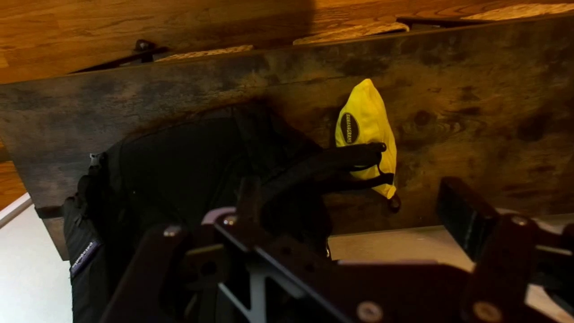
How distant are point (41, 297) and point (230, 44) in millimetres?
984

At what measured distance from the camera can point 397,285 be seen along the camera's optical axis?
84 millimetres

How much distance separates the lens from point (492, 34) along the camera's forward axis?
48.8cm

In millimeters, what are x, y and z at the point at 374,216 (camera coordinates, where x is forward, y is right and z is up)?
(625, 162, -102)

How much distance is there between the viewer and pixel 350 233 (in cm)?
64.3

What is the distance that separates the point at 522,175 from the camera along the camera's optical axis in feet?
1.923

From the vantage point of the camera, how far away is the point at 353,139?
50.3 centimetres

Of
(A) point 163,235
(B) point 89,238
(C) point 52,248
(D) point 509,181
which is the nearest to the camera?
(A) point 163,235

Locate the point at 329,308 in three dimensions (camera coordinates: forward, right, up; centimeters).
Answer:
(7.1, 0.9, -3.2)

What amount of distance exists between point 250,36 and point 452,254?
1020 millimetres

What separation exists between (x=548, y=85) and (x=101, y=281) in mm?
707

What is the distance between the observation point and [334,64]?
0.506m

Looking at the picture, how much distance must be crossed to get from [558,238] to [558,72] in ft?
1.776

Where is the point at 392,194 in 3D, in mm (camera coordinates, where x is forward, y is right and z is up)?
(558, 176, -55)

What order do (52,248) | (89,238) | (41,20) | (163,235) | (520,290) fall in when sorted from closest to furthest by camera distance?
(520,290)
(163,235)
(89,238)
(52,248)
(41,20)

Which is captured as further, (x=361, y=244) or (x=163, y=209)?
(x=361, y=244)

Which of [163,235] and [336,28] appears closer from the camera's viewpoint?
[163,235]

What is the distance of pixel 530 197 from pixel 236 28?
1065 mm

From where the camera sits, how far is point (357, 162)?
47.4 cm

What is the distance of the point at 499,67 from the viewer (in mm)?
507

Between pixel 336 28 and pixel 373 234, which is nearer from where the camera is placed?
pixel 373 234

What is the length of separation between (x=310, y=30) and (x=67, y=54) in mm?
945

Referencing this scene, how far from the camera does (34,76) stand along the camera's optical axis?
131.8cm
